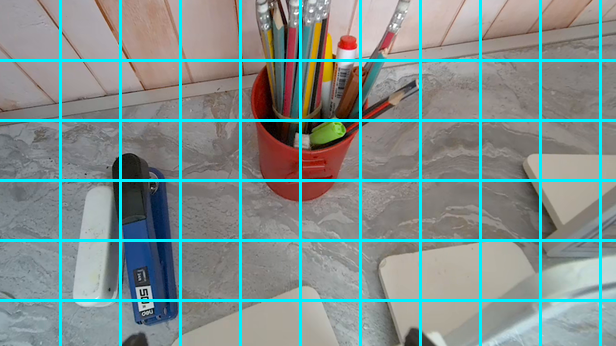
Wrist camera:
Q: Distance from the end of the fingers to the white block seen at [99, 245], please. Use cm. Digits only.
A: 24.6
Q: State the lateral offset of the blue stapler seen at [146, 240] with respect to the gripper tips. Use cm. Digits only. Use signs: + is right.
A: -11.4
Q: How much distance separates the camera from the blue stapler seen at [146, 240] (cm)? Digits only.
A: 27.7
